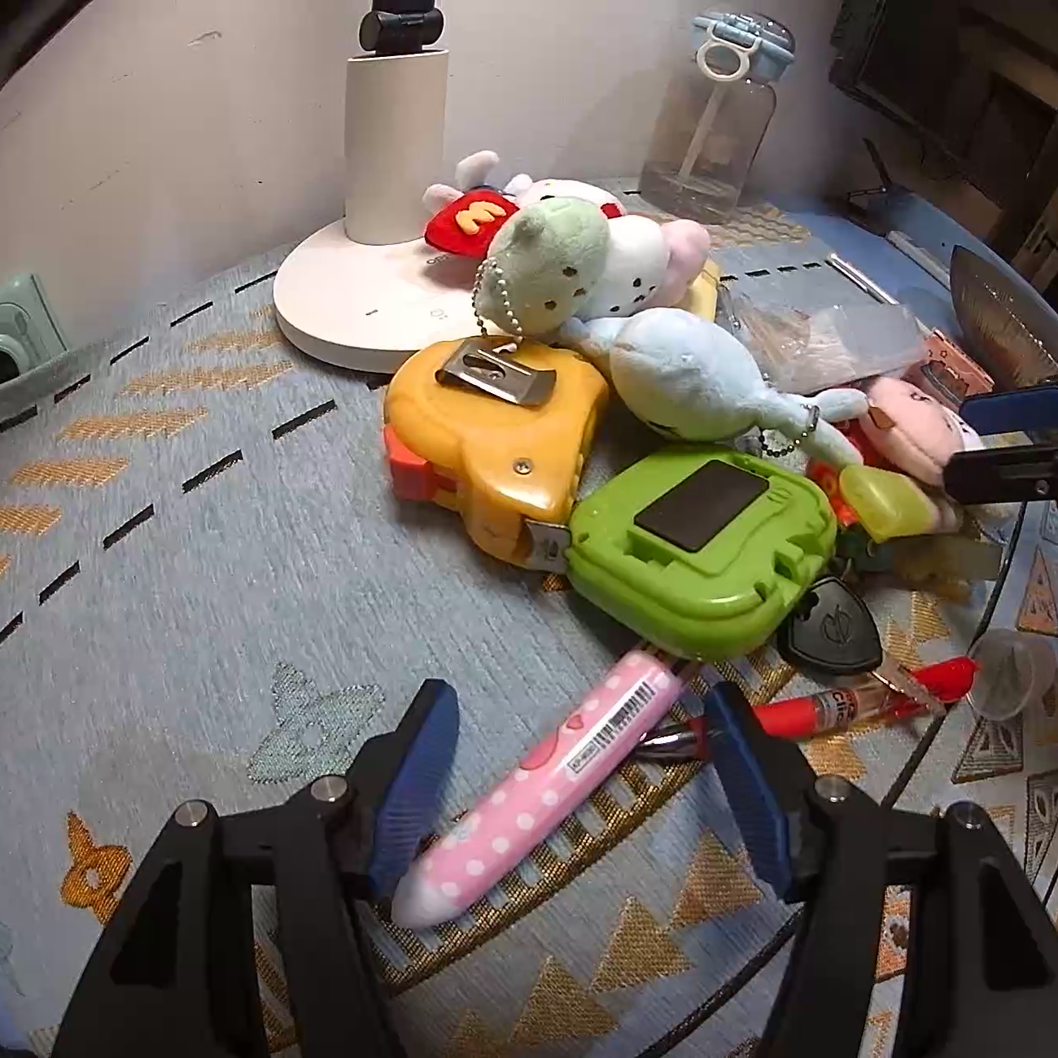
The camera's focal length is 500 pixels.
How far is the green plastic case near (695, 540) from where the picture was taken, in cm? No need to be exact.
about 11 cm
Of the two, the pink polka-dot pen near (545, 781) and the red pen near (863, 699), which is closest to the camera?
the pink polka-dot pen
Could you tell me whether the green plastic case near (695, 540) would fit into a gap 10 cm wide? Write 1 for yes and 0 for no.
1
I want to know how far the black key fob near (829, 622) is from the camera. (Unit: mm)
about 136 mm
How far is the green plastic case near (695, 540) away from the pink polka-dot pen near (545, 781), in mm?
about 64 mm
